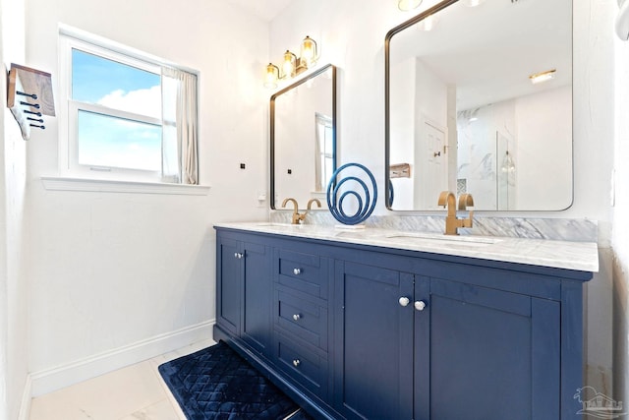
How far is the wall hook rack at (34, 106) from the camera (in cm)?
111.3
